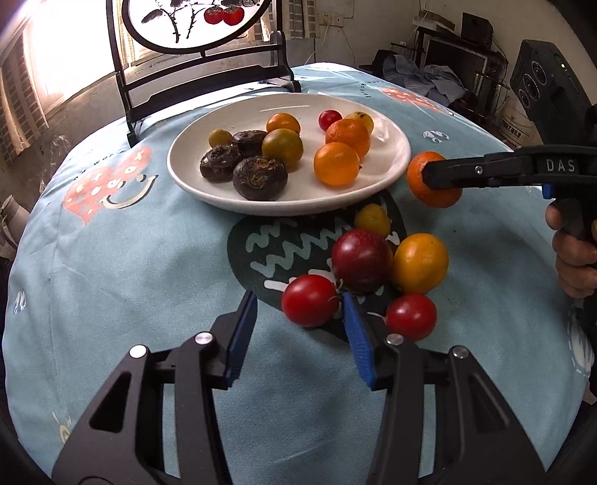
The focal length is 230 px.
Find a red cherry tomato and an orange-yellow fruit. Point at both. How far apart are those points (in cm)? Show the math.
Red cherry tomato: pixel (309, 304), depth ~ 11.5 cm
Orange-yellow fruit: pixel (420, 263), depth ~ 12.2 cm
Offset across the image ~ 7.0 cm
Depth offset = 12.2 - 11.5 = 0.7 cm
Distance = sqrt(offset across the image**2 + depth offset**2) = sqrt(7.0**2 + 0.7**2) = 7.0 cm
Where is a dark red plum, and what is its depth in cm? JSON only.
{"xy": [360, 261], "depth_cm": 12.3}
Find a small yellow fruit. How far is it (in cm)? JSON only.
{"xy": [372, 220], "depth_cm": 15.5}
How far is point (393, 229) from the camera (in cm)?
17.7
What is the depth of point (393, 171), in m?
0.173
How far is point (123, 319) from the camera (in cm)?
12.0
